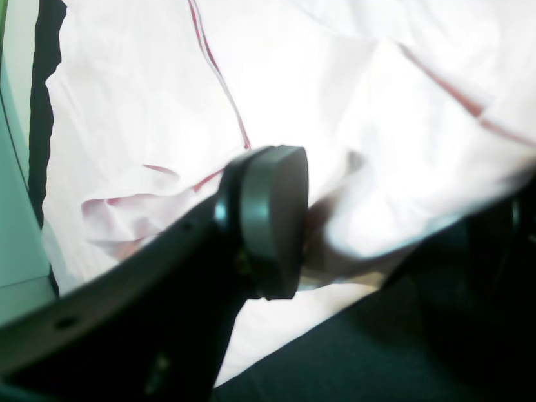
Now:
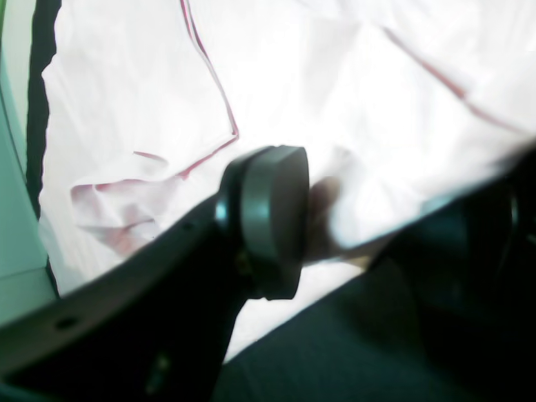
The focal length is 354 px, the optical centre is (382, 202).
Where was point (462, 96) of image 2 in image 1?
[477, 113]
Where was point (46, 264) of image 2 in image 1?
[48, 272]
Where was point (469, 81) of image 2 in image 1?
[486, 99]
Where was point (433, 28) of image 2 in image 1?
[452, 47]
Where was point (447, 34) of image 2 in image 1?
[467, 53]
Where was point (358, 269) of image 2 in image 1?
[372, 288]
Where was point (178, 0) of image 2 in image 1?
[189, 14]
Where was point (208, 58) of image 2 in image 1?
[219, 72]
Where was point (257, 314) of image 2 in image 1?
[268, 327]
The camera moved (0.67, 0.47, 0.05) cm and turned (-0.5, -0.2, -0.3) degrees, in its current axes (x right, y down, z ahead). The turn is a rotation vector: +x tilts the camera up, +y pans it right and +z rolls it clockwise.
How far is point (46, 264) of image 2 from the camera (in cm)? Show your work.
In image 1: (48, 272)
Lens distortion: small
Without the rotation = (48, 272) rotated by (0.5, 0.2, 0.3) degrees = (51, 267)
Parallax in x = 51 − 46 = 5 px, too small to triangulate
Depth by eye ≈ 60.9 cm
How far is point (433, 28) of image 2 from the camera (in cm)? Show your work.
In image 1: (452, 47)
Lens distortion: small
Without the rotation = (452, 47) rotated by (0.5, 0.2, 0.3) degrees = (454, 44)
Parallax in x = 454 − 433 = 21 px
Pixels from centre = 454 − 382 = 72 px
Depth = (focal length × move right − pixels from centre × move ahead) / parallax = (354 × 0.67 − 72 × 0.05) / 21 = (237.18 − 3.6) / 21 = 233.58 / 21 = 11.1 cm
